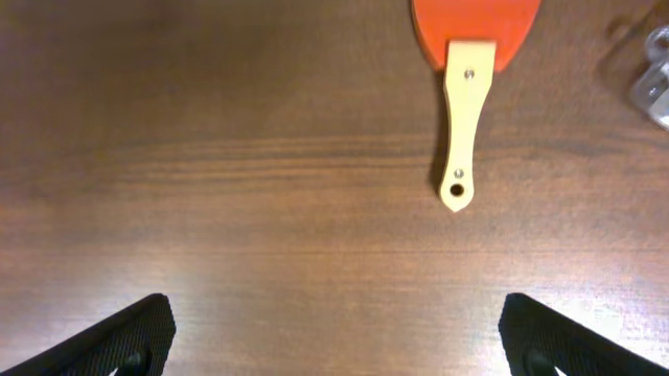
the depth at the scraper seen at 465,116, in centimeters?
26.0 centimeters
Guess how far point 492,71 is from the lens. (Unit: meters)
0.255 meters
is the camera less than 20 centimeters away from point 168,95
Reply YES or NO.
NO
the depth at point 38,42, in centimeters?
35.4 centimeters
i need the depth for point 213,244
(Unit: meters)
0.321 meters
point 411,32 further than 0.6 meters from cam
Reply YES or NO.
NO
